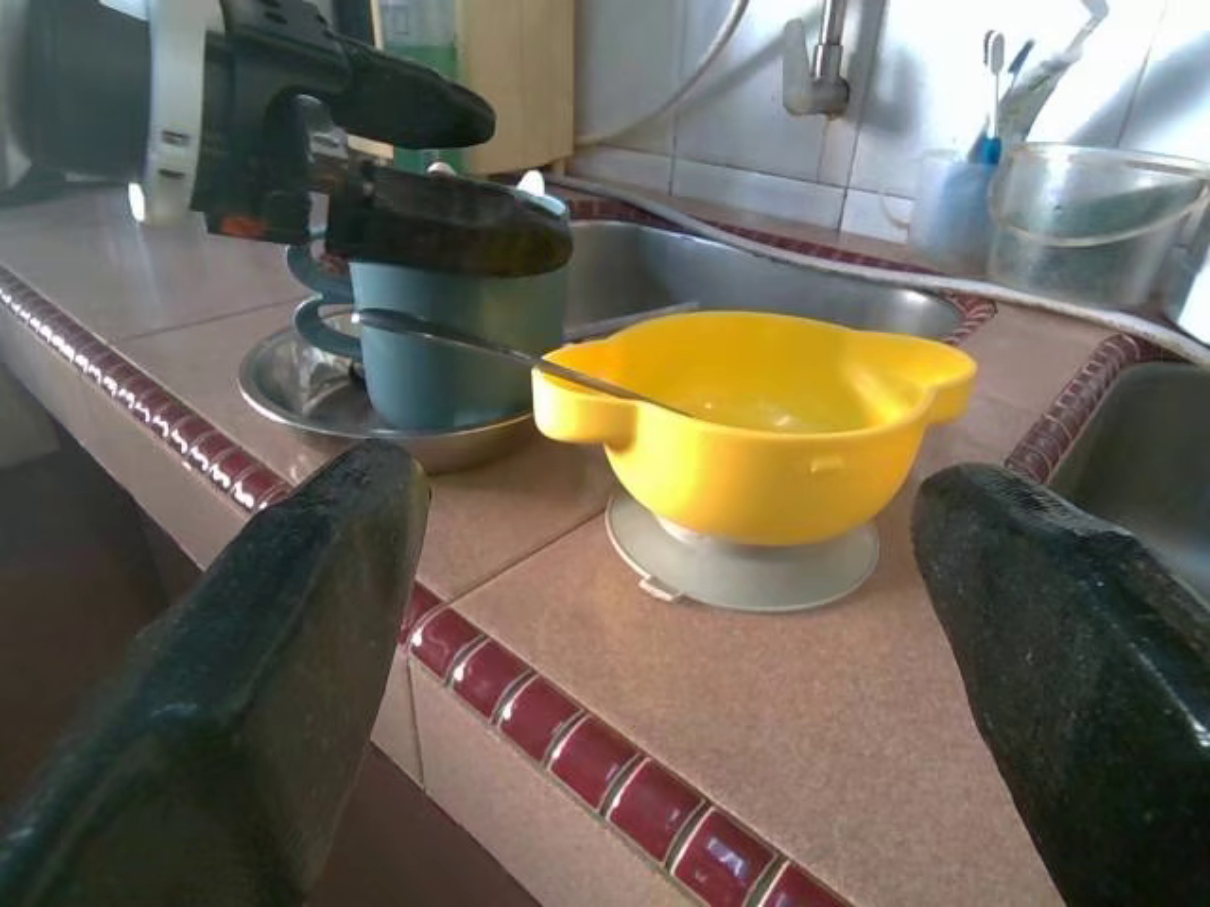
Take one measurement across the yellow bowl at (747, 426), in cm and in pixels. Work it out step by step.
Real span ≈ 11.5 cm
Edges: (533, 389), (915, 455)
Apparent span = √((915 − 533)² + (455 − 389)²) = 388 px
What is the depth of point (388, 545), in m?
0.08
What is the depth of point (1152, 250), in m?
0.46
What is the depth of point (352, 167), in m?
0.20
